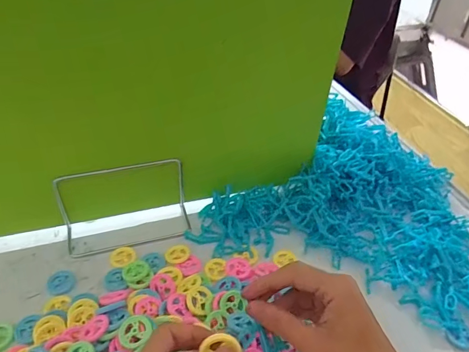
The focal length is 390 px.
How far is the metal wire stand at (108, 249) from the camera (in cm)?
46.6
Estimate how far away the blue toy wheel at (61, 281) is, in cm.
43.0
